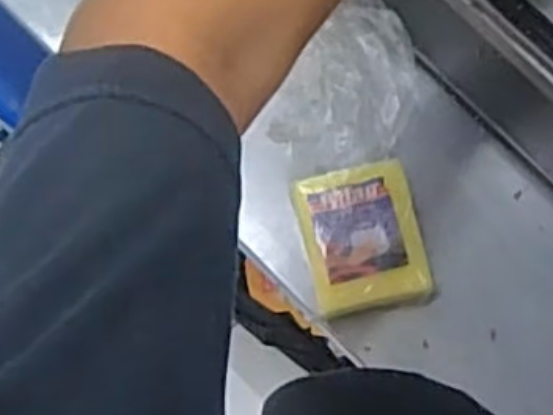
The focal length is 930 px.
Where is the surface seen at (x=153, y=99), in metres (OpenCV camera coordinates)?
(-0.033, -0.029, 0.256)

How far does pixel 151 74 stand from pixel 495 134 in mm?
499

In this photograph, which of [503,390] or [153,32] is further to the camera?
[503,390]

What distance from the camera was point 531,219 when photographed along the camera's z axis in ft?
2.314

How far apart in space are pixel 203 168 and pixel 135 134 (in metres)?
0.021

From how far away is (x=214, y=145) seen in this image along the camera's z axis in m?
0.268

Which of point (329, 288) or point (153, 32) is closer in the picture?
point (153, 32)

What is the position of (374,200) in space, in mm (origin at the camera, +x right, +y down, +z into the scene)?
(71, -5, 676)

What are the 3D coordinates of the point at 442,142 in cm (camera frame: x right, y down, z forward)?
(12.6, -4.9, 71.9)

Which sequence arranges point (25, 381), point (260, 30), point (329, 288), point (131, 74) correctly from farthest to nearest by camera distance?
point (329, 288), point (260, 30), point (131, 74), point (25, 381)

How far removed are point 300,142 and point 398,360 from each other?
0.176m

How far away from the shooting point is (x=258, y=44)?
308mm

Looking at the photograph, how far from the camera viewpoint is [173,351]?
0.762 feet

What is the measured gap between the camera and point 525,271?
69.3cm

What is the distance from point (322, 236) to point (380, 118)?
111mm

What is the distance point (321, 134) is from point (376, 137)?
1.68 inches

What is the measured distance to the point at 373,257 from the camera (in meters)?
0.664

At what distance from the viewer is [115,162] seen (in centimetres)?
24.8

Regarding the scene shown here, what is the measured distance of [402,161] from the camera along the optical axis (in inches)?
28.02

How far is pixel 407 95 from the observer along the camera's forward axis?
729mm

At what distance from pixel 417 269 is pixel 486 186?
0.321 ft

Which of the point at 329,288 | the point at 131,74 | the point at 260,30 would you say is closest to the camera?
the point at 131,74
